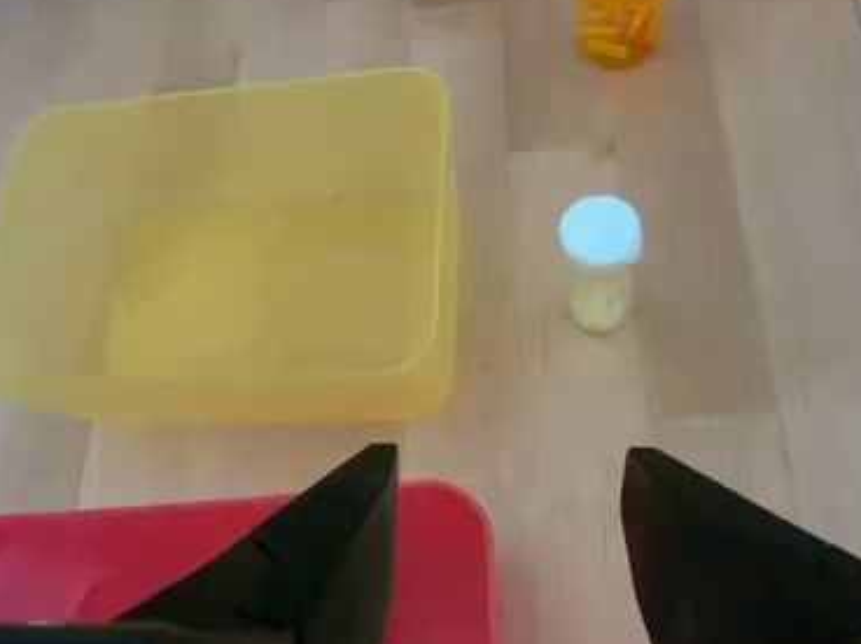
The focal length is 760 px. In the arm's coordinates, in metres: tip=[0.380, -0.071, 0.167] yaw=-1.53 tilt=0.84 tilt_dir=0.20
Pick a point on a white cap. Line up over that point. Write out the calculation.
White cap: at (598, 260)
Where the gripper would land: (561, 637)
Error right in the image ≈ 0.021 m
Error up in the image ≈ 0.109 m
Image right, in the arm's axes = (cos(yaw), sin(yaw)) = (cos(-1.53), sin(-1.53)) = (0.041, -0.999)
Image up, in the arm's axes = (-sin(yaw), cos(yaw)) = (0.999, 0.041)
Move = error right · image right + error up · image up = 0.021 · (0.041, -0.999) + 0.109 · (0.999, 0.041) = (0.110, -0.017) m
New position = tip + move = (0.380, -0.071) + (0.110, -0.017) = (0.490, -0.088) m
Length of the move = √(0.110² + (-0.017)²) = 0.111 m
Lined up before the move (within 0.02 m)? 0.111 ≥ 0.02, so no
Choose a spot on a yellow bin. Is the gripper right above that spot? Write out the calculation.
Yellow bin: at (218, 255)
Where the gripper would land: (561, 637)
Error right in the image ≈ -0.145 m
Error up in the image ≈ 0.168 m
Image right, in the arm's axes = (cos(yaw), sin(yaw)) = (cos(-1.53), sin(-1.53)) = (0.041, -0.999)
Image up, in the arm's axes = (-sin(yaw), cos(yaw)) = (0.999, 0.041)
Move = error right · image right + error up · image up = -0.145 · (0.041, -0.999) + 0.168 · (0.999, 0.041) = (0.162, 0.152) m
New position = tip + move = (0.380, -0.071) + (0.162, 0.152) = (0.542, 0.081) m
Length of the move = √(0.162² + 0.152²) = 0.222 m
Lined up (within 0.02 m)? 0.222 ≥ 0.02, so no
